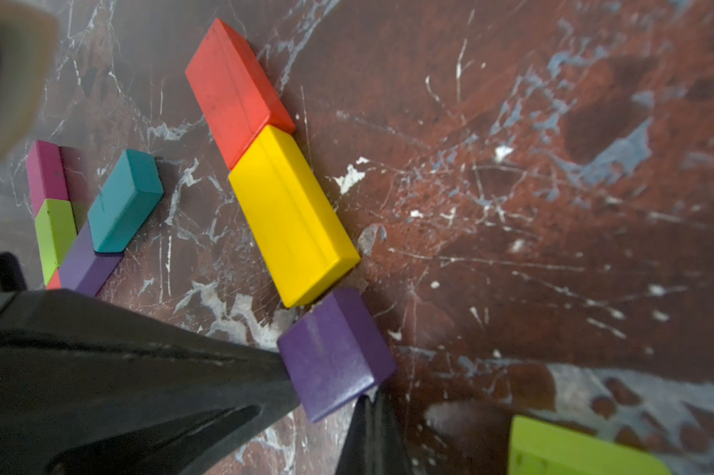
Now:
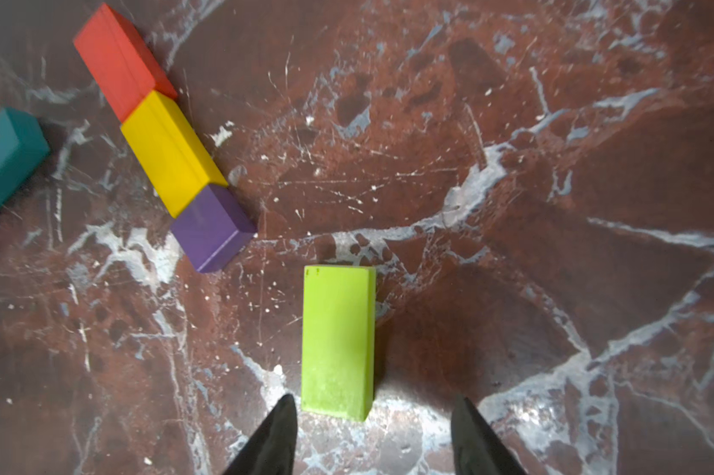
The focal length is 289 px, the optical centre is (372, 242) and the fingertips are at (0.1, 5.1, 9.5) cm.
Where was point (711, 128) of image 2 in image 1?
out of view
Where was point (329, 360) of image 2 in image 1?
out of view
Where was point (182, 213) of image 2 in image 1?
[296, 306]
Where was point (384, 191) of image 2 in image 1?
[689, 301]
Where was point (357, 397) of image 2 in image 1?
out of view
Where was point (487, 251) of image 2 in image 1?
out of view
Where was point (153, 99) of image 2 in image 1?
[267, 138]
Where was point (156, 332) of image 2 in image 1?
[258, 435]
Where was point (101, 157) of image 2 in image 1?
[208, 202]
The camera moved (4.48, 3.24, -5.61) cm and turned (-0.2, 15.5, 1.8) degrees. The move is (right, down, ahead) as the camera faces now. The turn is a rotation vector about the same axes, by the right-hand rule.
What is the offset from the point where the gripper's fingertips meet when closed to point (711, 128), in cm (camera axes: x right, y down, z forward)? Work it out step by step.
Match in image 1: out of view, so can't triangulate
Depth: about 10.8 cm
Right of the camera: about 12.8 cm
Down from the camera: about -4.0 cm
From the fingertips = (right, down, depth) - fingertips = (12.8, -4.0, 10.8) - (0.1, 5.1, 9.5) = (12.7, -9.1, 1.3) cm
If I closed now, would that point be between the fingertips? no
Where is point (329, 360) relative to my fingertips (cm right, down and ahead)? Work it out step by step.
Match in image 1: out of view, so can't triangulate
Depth: about 12.5 cm
Right of the camera: about -1.8 cm
Down from the camera: about 4.8 cm
From the fingertips = (right, down, depth) - fingertips = (-1.8, 4.8, 12.5) - (0.1, 5.1, 9.5) = (-1.9, -0.3, 3.0) cm
If I closed now, would that point be between the fingertips? no
